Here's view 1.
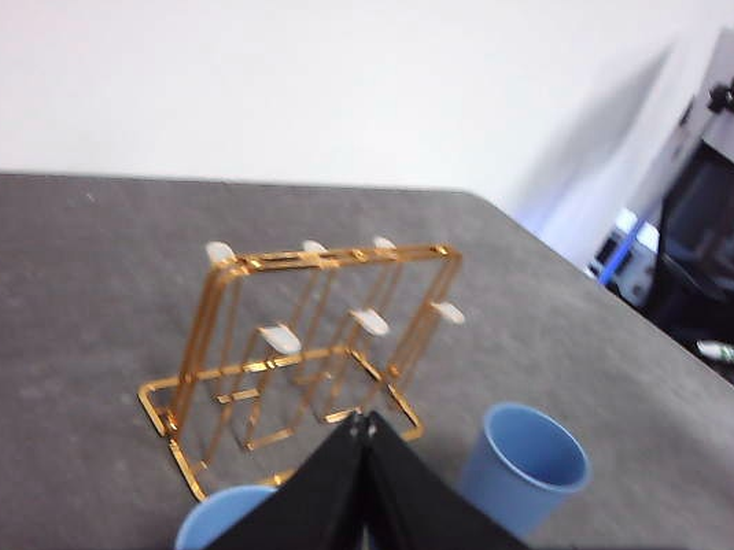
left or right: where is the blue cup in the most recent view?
Left.
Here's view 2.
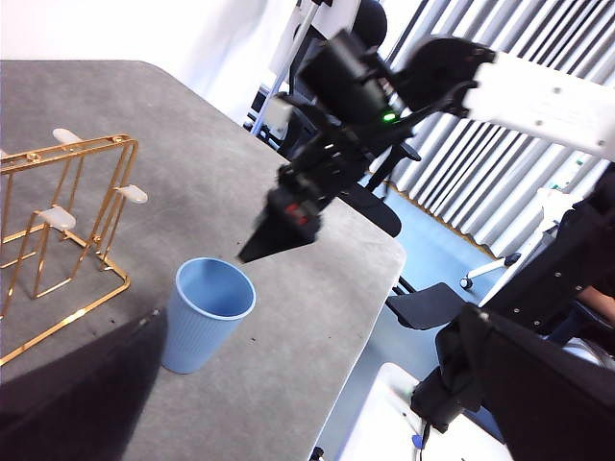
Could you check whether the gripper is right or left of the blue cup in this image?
Right.
